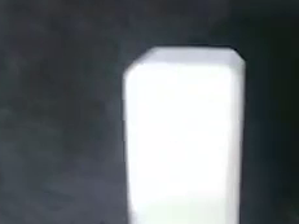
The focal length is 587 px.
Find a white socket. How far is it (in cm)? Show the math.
Location: (184, 175)
Endpoints: (127, 182), (240, 182)
Apparent size = 240 - 127 = 113 px
Real size ~ 2.2 cm
Depth = focal length * real size / apparent size = 587 * 2.2 / 113 = 11.4 cm
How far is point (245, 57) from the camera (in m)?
0.13
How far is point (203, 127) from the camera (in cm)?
11.0
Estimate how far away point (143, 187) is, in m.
0.12
